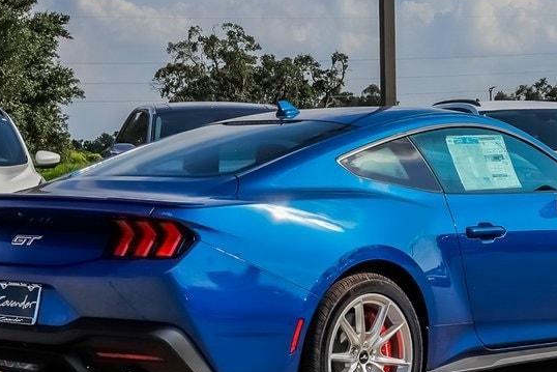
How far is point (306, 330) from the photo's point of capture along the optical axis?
18.4 ft

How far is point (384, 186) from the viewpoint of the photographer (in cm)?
614

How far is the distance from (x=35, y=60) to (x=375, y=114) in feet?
199

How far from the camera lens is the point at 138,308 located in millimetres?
5323

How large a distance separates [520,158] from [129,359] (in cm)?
249

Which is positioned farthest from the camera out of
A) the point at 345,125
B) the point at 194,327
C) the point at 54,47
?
the point at 54,47

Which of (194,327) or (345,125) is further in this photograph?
(345,125)

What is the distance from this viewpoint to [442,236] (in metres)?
6.17

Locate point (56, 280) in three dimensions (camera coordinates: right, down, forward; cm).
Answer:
(-88, 38, 550)

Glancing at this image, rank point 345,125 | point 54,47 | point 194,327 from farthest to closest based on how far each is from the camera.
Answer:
point 54,47 → point 345,125 → point 194,327

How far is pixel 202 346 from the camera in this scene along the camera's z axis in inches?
210

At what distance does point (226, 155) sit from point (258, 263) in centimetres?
85

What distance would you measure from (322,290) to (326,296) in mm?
53

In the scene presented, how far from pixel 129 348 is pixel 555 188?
2622 mm

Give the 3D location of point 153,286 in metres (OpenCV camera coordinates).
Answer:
(-0.48, 0.39, 5.29)

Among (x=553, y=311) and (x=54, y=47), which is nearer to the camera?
(x=553, y=311)

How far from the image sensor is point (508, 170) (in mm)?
6786

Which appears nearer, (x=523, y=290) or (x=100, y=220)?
(x=100, y=220)

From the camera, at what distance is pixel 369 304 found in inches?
230

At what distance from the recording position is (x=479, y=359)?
252 inches

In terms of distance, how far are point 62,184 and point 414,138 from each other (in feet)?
5.38

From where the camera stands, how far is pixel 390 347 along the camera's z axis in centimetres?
596

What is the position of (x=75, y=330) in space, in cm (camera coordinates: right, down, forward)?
(-80, 57, 542)
